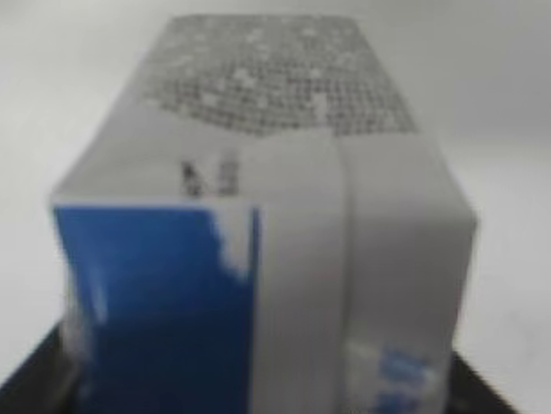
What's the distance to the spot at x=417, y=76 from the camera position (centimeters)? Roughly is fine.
Maybe 24 cm.

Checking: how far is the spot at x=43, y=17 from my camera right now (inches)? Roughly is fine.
About 9 in.

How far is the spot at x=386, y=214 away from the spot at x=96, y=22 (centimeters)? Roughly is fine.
Roughly 18 cm in a straight line.

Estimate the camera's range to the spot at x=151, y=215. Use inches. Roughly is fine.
The spot at x=151, y=215 sits about 3 in away.

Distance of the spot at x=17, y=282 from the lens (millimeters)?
Approximately 266 mm.

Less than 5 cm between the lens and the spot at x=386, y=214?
no

